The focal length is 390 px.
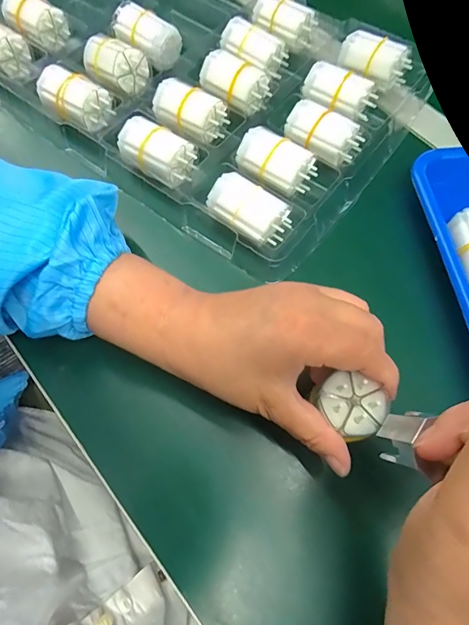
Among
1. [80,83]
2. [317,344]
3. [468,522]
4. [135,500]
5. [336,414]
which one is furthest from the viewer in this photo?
[135,500]

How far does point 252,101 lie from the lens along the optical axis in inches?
13.89

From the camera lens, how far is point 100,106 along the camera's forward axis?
1.111 feet

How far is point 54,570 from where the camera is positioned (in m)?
0.233

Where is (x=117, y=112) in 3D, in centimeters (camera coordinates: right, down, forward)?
(-10.7, -18.3, 35.2)

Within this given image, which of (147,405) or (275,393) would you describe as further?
(147,405)

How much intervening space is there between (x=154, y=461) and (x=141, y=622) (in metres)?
0.157

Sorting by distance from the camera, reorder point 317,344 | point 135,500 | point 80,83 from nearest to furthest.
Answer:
point 317,344, point 80,83, point 135,500

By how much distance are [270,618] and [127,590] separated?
14.8cm

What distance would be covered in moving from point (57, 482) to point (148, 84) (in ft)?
1.186

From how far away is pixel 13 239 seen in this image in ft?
0.725

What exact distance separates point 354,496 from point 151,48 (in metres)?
0.420

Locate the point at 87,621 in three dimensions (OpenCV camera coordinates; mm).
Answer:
(-100, 212, 263)

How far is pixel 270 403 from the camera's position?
0.211 meters

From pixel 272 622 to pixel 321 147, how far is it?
1.414 ft

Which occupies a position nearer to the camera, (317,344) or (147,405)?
(317,344)

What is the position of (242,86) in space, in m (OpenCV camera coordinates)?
(0.007, -0.204, 0.349)

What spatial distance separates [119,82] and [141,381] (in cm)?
26.5

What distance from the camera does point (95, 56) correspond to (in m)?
0.349

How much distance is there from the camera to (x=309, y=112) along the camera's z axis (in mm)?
334

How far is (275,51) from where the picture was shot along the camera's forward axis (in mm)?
364

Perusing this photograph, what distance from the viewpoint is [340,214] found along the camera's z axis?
1.092 feet

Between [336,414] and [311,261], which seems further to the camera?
[311,261]
